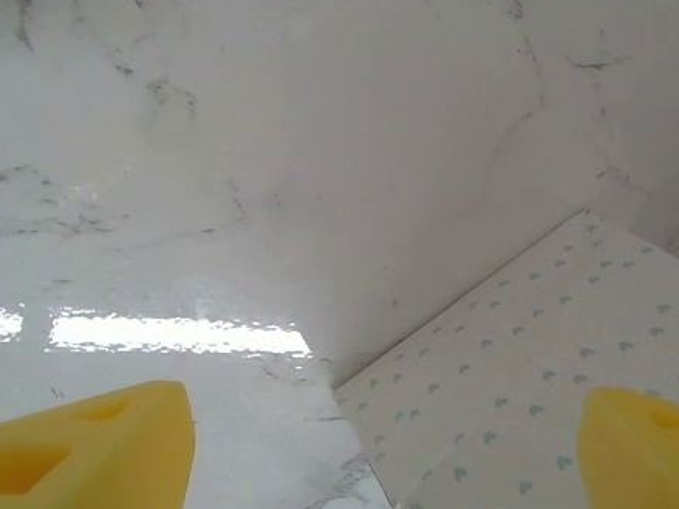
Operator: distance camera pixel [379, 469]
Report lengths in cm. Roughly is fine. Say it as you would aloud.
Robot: Seventeen centimetres.
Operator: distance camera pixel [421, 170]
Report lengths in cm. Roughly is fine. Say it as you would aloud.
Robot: Eighteen centimetres.
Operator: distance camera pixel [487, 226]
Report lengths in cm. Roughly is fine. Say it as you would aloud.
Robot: Twenty centimetres.
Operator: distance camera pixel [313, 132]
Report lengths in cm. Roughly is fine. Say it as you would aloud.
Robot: Seventeen centimetres.
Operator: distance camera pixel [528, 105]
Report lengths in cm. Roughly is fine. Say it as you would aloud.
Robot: Nineteen centimetres.
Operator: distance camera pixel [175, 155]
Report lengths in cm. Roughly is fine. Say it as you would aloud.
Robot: Sixteen centimetres.
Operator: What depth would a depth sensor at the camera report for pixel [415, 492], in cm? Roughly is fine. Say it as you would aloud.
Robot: Sixteen centimetres.
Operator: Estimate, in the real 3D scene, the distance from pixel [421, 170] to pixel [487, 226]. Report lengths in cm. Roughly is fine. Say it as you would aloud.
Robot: Three centimetres.
